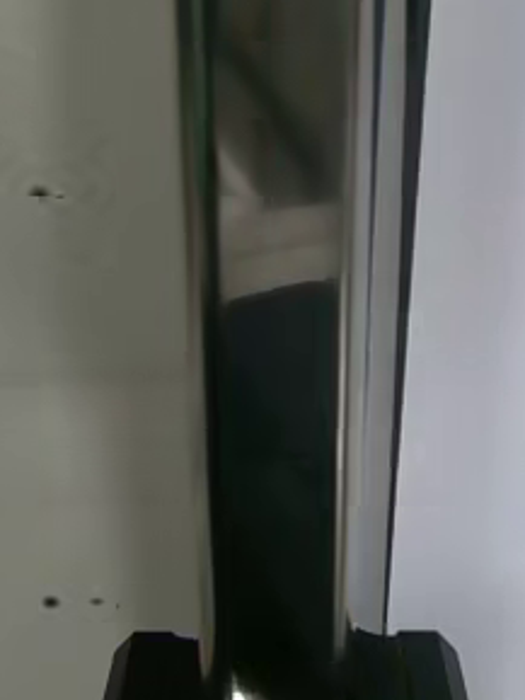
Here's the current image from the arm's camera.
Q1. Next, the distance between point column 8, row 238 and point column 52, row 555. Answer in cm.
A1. 4.6

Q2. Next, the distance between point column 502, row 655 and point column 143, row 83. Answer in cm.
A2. 10.2

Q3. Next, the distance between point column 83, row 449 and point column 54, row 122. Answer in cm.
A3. 4.3

